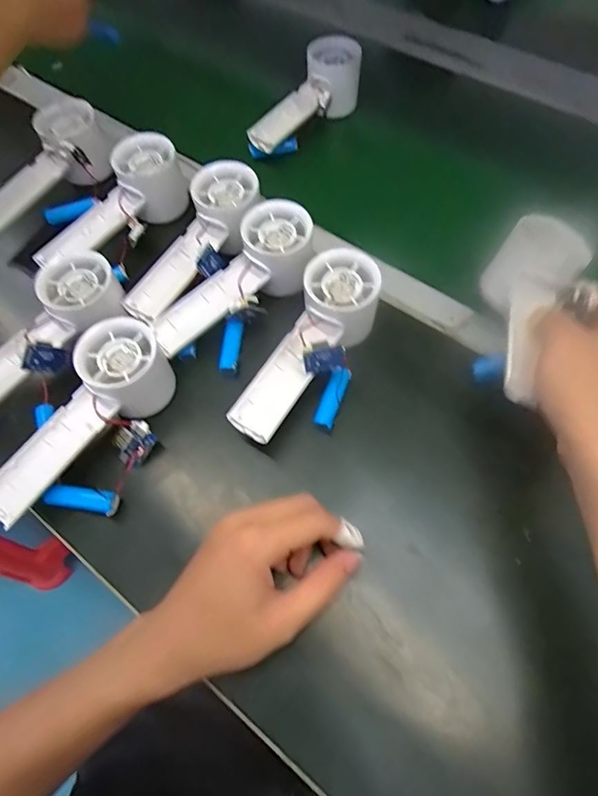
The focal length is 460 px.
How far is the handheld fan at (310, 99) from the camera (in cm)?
49.0
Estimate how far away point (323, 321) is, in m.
0.32
